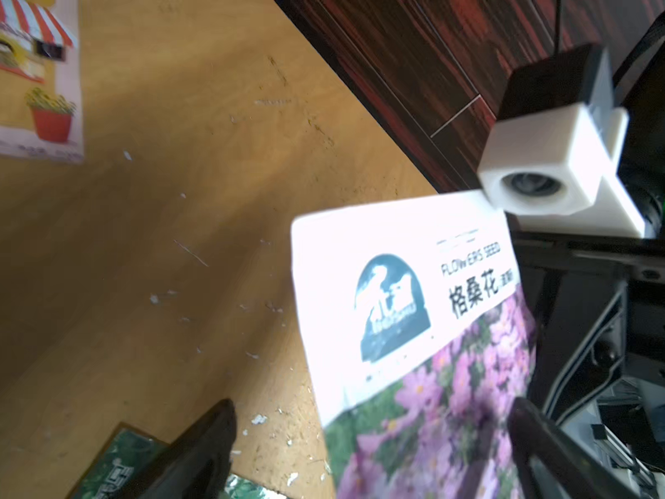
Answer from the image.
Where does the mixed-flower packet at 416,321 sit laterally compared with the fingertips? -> 0.014 meters right
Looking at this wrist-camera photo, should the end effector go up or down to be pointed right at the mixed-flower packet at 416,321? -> up
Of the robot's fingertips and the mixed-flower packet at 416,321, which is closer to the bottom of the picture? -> the robot's fingertips
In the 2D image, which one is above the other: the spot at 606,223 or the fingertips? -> the spot at 606,223
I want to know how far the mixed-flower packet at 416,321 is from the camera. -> 0.081 meters
